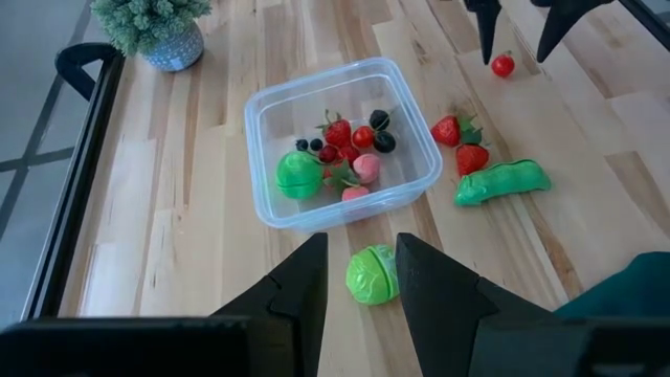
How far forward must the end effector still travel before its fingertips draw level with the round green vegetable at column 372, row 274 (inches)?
6.0in or so.
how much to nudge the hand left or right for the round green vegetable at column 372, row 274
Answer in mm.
Approximately 18mm to the right.
